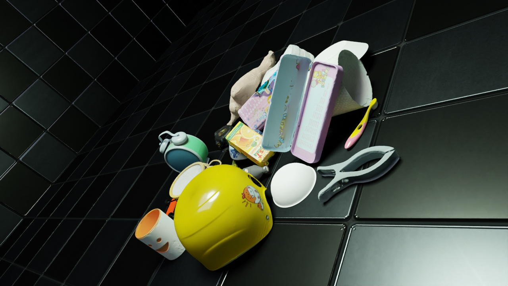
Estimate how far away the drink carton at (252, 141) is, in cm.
91.0
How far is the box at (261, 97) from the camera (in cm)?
100.3
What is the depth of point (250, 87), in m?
1.175
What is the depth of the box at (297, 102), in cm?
77.6
